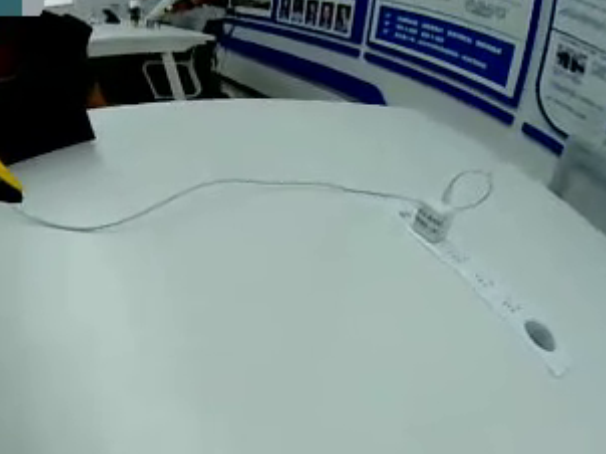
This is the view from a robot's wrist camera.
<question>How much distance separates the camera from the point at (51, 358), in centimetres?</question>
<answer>Approx. 22.1 cm.</answer>
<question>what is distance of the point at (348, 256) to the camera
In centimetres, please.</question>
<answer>Approx. 39.7 cm.</answer>
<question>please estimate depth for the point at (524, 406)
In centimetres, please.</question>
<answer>Approx. 28.2 cm.</answer>
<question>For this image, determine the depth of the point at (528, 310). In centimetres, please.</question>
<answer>Approx. 40.0 cm.</answer>
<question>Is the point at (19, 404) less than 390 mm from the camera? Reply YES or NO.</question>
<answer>YES.</answer>
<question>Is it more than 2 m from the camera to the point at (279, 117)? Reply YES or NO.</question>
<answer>NO.</answer>
